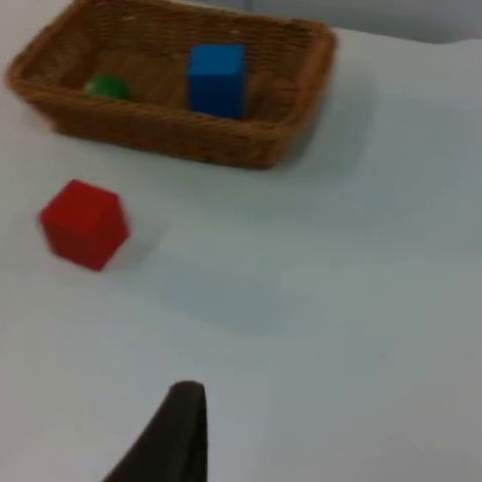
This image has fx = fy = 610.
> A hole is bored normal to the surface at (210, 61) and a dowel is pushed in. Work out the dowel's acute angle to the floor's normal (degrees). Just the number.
1
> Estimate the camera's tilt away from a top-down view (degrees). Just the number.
42
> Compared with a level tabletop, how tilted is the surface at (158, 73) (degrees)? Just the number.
1
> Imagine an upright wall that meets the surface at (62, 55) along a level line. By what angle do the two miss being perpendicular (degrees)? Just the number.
78
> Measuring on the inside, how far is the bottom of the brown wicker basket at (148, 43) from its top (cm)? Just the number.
5.4
